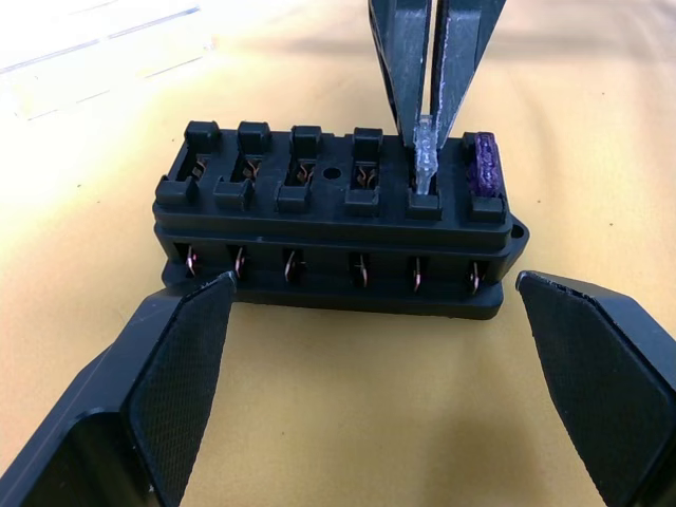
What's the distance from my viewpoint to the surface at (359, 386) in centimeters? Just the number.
10.7
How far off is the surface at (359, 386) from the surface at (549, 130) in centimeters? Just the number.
12.7
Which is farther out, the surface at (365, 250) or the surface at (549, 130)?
surface at (549, 130)
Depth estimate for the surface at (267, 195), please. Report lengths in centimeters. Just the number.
10.9
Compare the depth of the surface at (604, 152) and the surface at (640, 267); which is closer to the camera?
surface at (640, 267)
